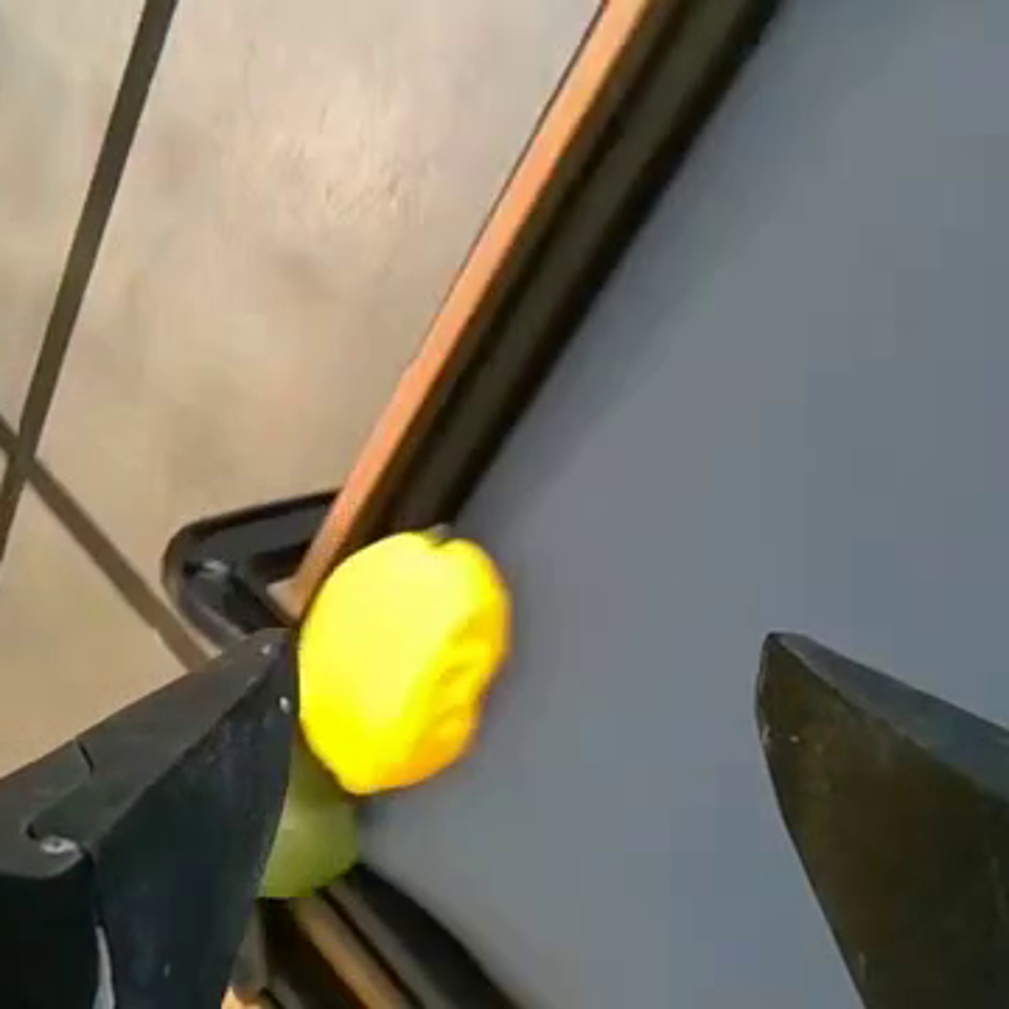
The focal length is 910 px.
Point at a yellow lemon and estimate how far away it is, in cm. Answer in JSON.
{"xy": [399, 660], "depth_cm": 21.3}
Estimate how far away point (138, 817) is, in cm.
6.4
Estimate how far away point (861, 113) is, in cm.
18.2
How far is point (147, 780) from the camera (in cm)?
6.8
